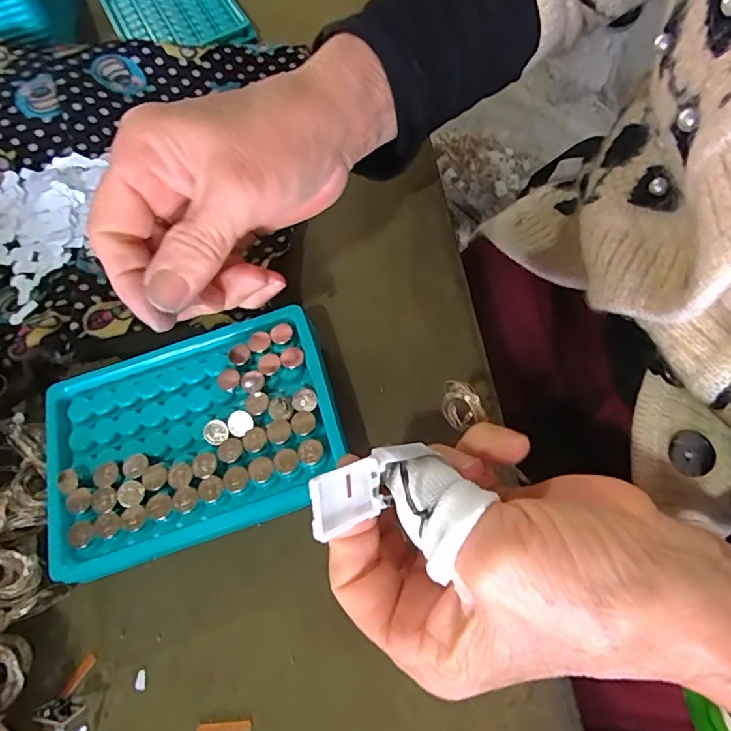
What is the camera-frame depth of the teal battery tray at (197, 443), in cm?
25.0
